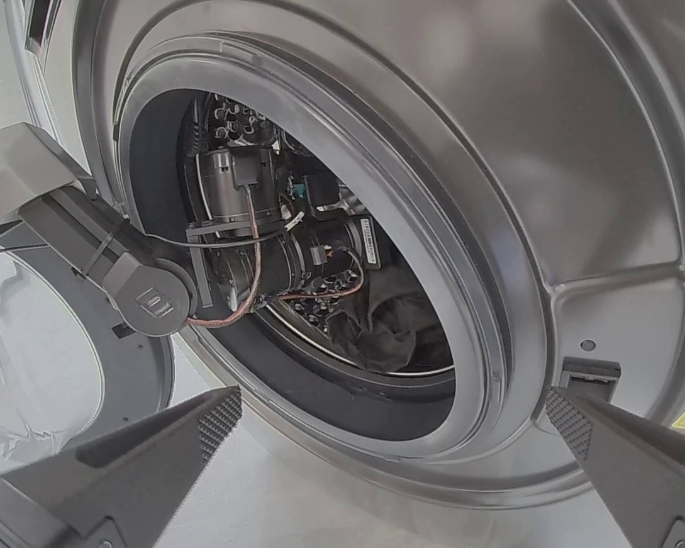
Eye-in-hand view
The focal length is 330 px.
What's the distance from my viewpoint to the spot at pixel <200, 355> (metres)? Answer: About 0.400 metres
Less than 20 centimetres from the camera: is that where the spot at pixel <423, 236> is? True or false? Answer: True
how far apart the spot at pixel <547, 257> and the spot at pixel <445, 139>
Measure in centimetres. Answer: About 4.4 centimetres
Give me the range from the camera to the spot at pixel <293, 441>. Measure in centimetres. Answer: About 38.1 centimetres
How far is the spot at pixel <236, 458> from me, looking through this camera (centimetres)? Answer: About 64.5 centimetres
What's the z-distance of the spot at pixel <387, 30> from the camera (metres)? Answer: About 0.067 metres
